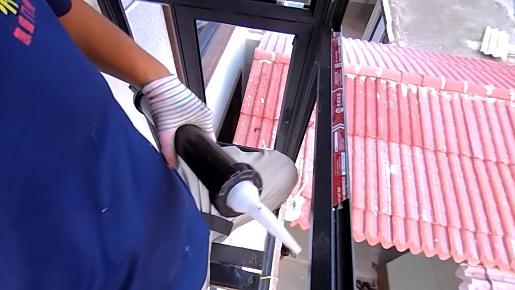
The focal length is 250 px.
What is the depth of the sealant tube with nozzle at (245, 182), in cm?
30.9
